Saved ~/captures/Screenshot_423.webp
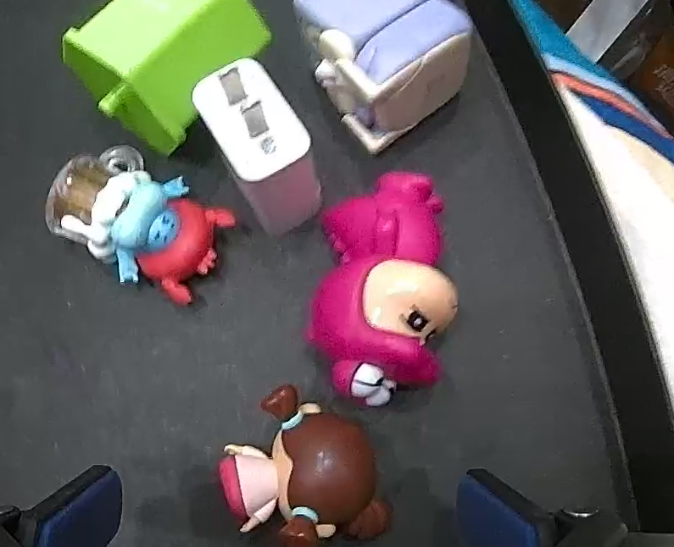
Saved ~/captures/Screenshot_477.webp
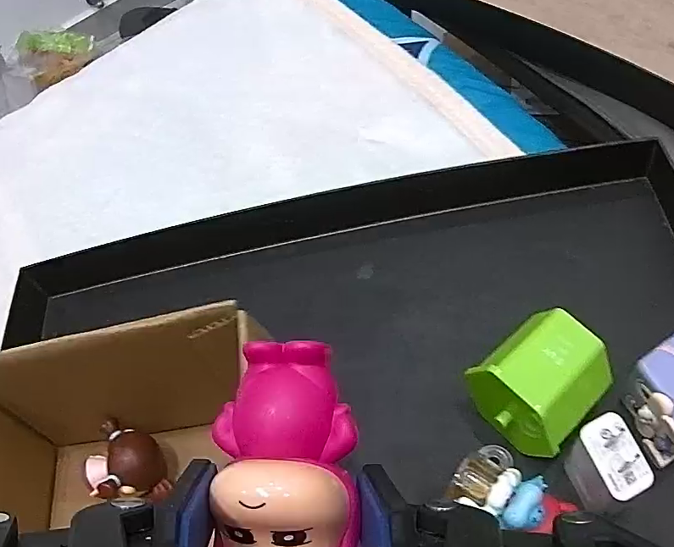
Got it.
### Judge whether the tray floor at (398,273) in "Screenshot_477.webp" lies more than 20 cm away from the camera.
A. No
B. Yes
B

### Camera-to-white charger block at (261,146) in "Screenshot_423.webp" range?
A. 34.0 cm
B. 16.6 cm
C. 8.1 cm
B

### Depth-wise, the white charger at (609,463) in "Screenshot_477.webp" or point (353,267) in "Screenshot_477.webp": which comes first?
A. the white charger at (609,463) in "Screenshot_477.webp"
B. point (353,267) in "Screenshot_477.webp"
A

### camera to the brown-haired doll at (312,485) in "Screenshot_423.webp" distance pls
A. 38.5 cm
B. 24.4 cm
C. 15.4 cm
C

